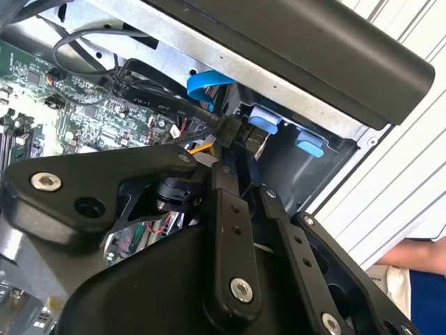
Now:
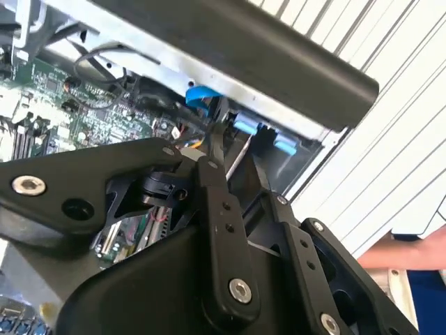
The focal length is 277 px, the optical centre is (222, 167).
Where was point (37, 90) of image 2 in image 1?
[18, 83]
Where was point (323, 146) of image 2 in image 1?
[358, 147]
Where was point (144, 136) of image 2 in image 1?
[140, 135]
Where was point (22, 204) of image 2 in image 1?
on the gripper
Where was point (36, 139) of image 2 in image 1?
[17, 139]
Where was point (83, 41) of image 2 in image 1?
[62, 20]
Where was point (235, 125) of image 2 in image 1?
[250, 121]
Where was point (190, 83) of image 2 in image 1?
[192, 71]
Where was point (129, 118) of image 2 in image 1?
[122, 115]
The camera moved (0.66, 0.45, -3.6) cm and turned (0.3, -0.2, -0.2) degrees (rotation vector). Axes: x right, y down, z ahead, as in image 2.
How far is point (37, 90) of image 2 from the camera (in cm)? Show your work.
Match in image 1: (18, 83)
Lens distortion: small
Corrected for the turn = (18, 83) rotated by (-0.3, 0.2, 0.2) degrees = (20, 84)
Parallax in x = 20 - 37 = -17 px
Pixels from centre = 20 - 222 = -202 px
Depth = (focal length * move right - pixels from centre * move ahead) / parallax = (277 * 0.66 - (-202) * (-3.6)) / (-17) = (182.82 - 727.2) / (-17) = -544.38 / (-17) = 32.0 cm
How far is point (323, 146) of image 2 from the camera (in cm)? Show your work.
Match in image 1: (358, 147)
Lens distortion: small
Corrected for the turn = (358, 147) rotated by (-0.3, 0.2, 0.2) degrees = (359, 149)
Parallax in x = 359 - 323 = 36 px
Pixels from centre = 359 - 222 = 137 px
Depth = (focal length * move right - pixels from centre * move ahead) / parallax = (277 * 0.66 - 137 * (-3.6)) / 36 = (182.82 - (-493.2)) / 36 = 676.02 / 36 = 18.8 cm
